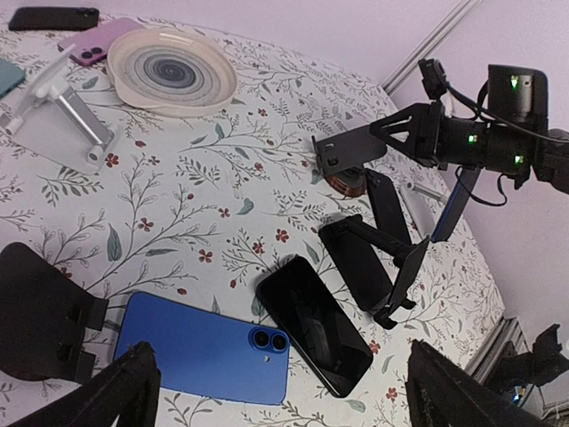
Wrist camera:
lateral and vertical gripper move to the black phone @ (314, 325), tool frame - 31 millimetres right; 137 millimetres down
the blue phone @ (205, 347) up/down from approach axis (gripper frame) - 109 millimetres down
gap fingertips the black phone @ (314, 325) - 201 millimetres
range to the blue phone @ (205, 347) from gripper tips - 154 millimetres
